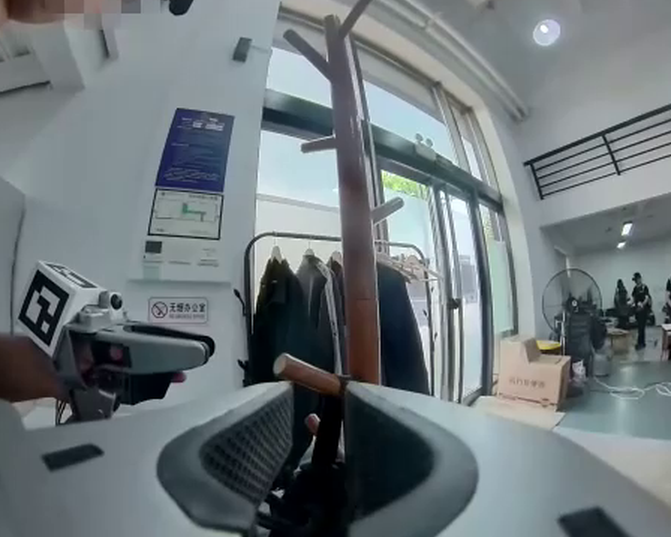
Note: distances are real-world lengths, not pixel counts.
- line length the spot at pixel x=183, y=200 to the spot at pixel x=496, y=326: 330.1 centimetres.
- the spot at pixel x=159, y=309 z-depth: 73.7 centimetres.
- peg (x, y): x=309, y=375
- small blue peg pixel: No small blue peg visible.
